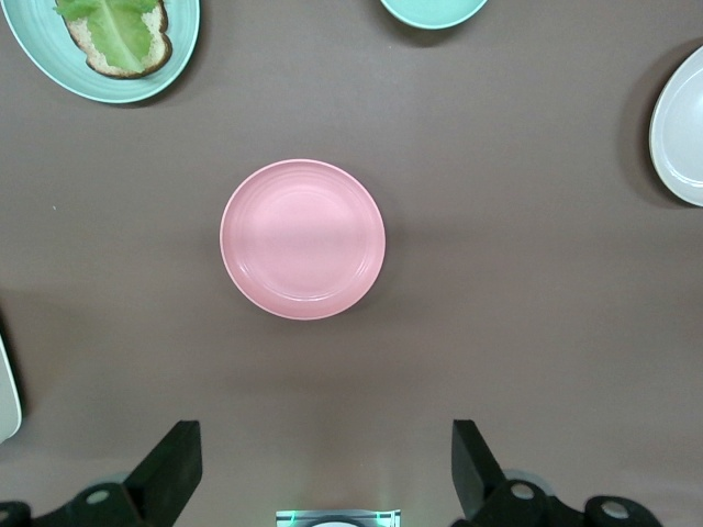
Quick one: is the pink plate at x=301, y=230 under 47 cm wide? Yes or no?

yes

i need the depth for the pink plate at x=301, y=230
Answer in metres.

approx. 0.534 m

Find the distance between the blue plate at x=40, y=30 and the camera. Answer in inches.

approx. 18.0 in

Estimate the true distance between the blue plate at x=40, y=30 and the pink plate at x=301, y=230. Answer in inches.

approx. 13.9 in

